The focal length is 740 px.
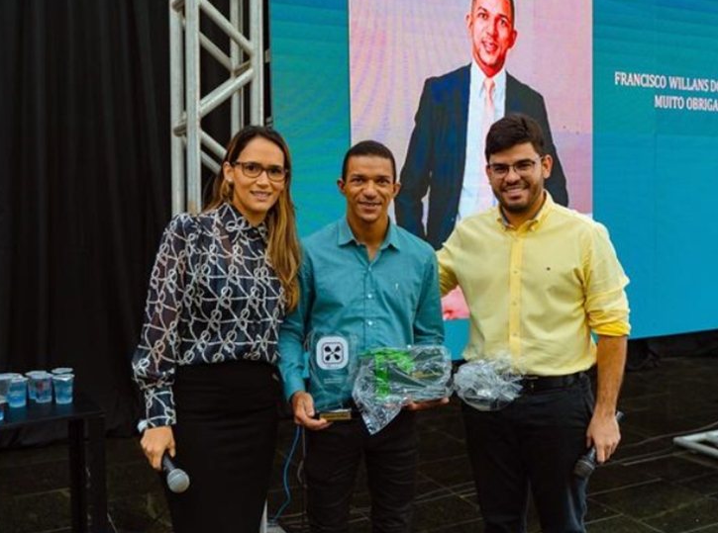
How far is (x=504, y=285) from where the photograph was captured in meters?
2.05

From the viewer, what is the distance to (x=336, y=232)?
201cm

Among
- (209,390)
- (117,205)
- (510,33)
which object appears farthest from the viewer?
(117,205)

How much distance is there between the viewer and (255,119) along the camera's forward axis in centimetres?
266

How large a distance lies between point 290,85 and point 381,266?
1200mm

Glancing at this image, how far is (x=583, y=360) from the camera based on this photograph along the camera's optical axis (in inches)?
80.8

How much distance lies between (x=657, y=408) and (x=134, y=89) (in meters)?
4.15

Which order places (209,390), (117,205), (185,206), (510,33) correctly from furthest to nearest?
(117,205) > (510,33) > (185,206) > (209,390)

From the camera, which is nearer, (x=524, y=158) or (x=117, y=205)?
(x=524, y=158)

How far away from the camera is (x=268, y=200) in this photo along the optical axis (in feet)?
6.09

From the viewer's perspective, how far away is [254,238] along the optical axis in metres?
1.87

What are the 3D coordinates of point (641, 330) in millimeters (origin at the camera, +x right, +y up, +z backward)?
(1497, -341, -3938)

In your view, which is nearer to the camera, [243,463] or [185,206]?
[243,463]

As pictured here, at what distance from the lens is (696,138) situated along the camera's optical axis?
13.2 ft

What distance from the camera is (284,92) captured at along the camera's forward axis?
2.88 metres

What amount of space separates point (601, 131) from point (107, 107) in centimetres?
275

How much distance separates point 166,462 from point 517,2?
2.74 metres

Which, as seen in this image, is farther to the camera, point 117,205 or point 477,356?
point 117,205

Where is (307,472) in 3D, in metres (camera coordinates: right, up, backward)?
(-0.14, -0.55, -1.99)

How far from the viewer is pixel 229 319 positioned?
1.80 meters

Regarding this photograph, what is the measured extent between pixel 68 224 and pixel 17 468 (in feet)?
4.55

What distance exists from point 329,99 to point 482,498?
1.67 m

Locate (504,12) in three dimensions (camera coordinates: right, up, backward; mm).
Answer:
(688, 1203, -3484)
